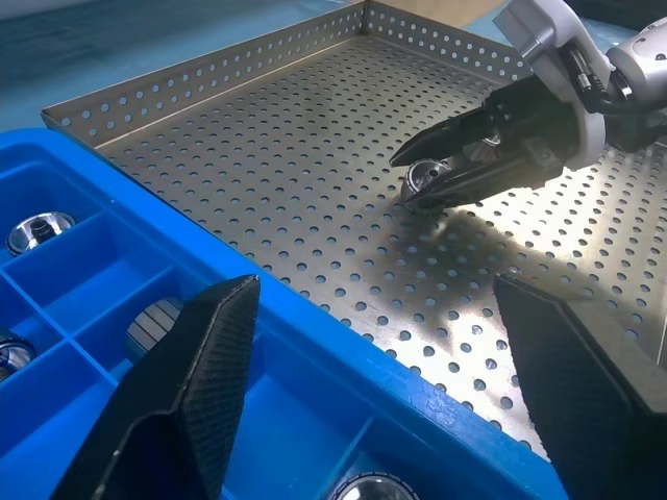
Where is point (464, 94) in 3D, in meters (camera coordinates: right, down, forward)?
(0.138, -0.172, 0.435)

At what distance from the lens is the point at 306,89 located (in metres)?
0.415

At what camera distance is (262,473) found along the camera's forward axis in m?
0.164

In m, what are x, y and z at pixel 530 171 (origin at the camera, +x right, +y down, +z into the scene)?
(0.116, -0.049, 0.241)

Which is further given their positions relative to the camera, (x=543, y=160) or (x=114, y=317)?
(x=543, y=160)

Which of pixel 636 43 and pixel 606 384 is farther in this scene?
pixel 636 43

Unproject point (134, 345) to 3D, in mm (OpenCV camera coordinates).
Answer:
(-86, 39, 173)

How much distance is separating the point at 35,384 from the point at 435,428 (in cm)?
15.2

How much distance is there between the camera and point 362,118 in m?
0.382

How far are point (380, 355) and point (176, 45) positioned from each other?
1.493ft

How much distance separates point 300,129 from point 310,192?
0.296 ft

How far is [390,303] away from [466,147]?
0.431 ft

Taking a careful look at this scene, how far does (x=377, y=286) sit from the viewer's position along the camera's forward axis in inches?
9.76

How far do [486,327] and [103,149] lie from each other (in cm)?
31.1

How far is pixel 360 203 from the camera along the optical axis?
0.298 meters

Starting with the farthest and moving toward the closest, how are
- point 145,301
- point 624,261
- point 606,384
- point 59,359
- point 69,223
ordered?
point 624,261
point 69,223
point 145,301
point 59,359
point 606,384

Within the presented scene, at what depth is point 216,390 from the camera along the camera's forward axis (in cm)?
7.2

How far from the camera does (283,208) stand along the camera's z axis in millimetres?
290

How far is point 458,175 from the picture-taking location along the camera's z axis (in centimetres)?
25.9

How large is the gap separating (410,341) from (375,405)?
0.264ft

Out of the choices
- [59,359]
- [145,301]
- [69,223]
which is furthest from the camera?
[69,223]

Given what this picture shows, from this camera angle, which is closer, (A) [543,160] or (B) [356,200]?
(A) [543,160]

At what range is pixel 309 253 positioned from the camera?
0.859 feet
